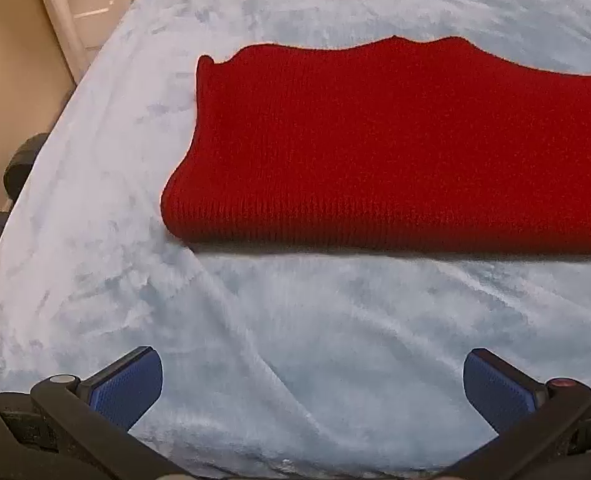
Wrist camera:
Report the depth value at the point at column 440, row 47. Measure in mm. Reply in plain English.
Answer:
From where the picture was taken, the point at column 440, row 47 is about 505 mm away.
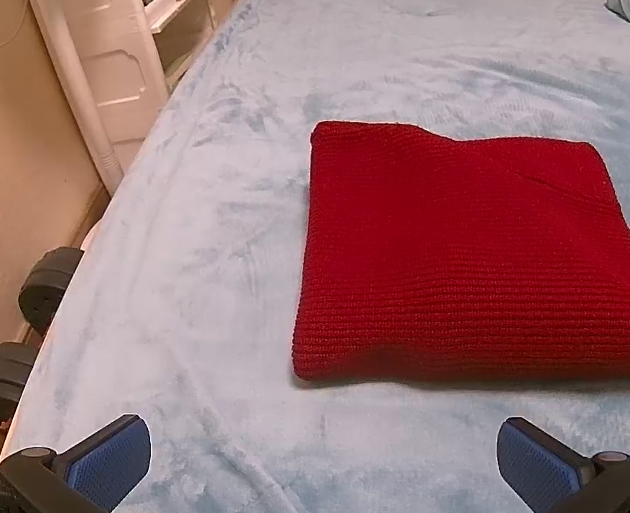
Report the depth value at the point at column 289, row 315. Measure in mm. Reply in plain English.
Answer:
From where the picture was taken, the point at column 289, row 315 is about 431 mm away.
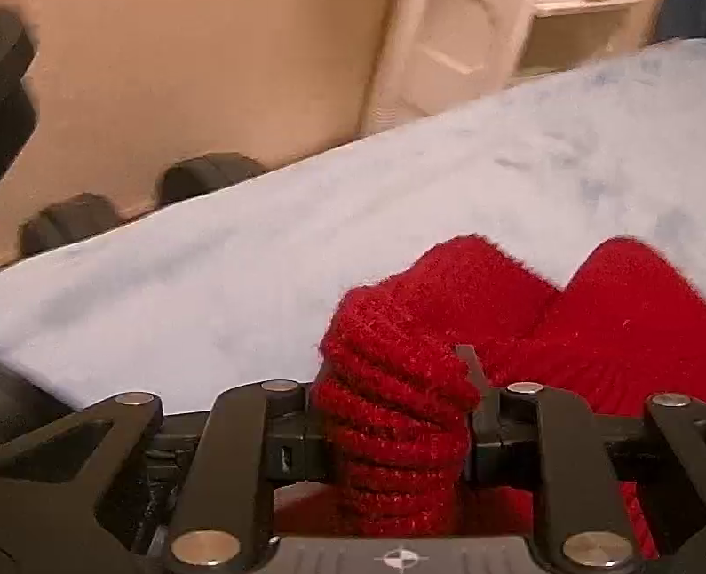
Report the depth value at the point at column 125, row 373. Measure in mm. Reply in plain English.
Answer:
From where the picture was taken, the point at column 125, row 373 is about 290 mm away.
